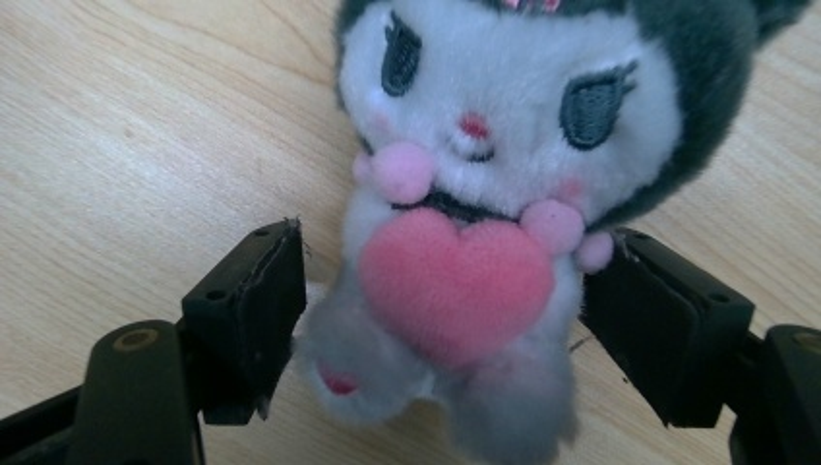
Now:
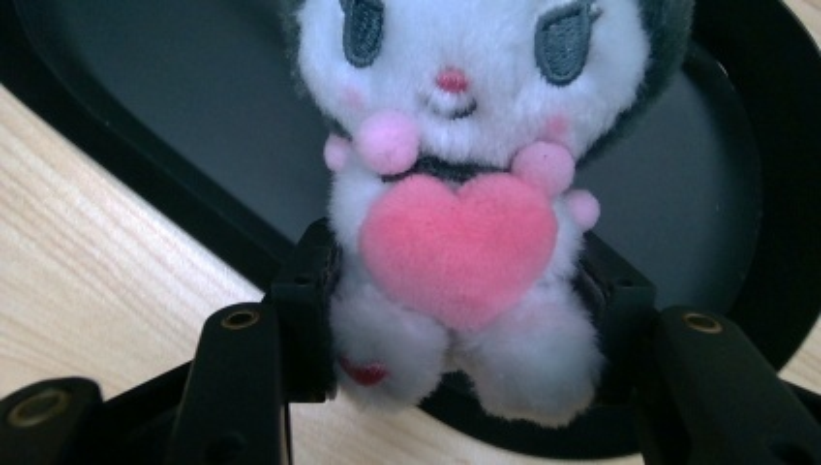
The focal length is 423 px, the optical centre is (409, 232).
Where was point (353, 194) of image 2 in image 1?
moved
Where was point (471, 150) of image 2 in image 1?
moved
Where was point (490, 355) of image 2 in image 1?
moved
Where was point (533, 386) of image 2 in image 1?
moved
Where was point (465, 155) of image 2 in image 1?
moved
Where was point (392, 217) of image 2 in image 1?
moved
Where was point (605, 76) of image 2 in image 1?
moved
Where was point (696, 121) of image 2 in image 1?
out of view
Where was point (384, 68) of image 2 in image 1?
moved
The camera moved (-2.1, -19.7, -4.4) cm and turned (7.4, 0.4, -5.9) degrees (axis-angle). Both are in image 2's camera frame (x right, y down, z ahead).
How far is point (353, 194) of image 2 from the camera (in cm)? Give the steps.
Match in image 1: it moved, so can't triangulate
Depth by eye: about 6.7 cm
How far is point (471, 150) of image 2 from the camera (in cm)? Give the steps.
Match in image 1: it moved, so can't triangulate
Depth by eye: about 5.9 cm
